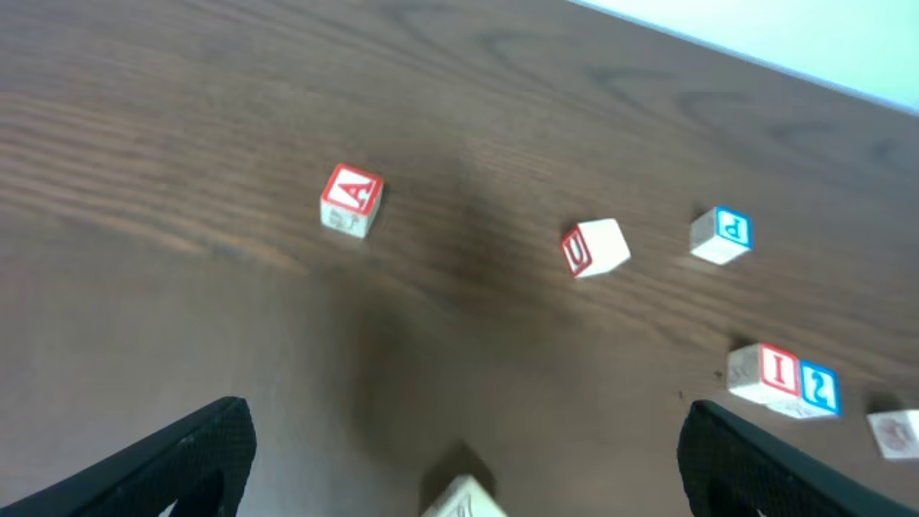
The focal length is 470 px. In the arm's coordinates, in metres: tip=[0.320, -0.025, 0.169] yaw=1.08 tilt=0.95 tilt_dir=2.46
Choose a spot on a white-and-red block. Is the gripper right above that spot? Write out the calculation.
White-and-red block: at (352, 194)
Spot straight below the gripper: (371, 467)
Offset right in the picture ≈ -0.028 m
Offset up in the picture ≈ 0.148 m
Picture right, in the arm's axes = (cos(yaw), sin(yaw)) = (cos(1.08), sin(1.08)) = (0.471, 0.882)
Picture up, in the arm's axes = (-sin(yaw), cos(yaw)) = (-0.882, 0.471)
Move = offset right × picture right + offset up × picture up = -0.028 × (0.471, 0.882) + 0.148 × (-0.882, 0.471) = (-0.144, 0.045) m
Target = tip + move = (0.320, -0.025) + (-0.144, 0.045) = (0.176, 0.020) m
Length of the move = √((-0.144)² + 0.045²) = 0.151 m
Lined up (within 0.02 m)? 0.151 ≥ 0.02, so no
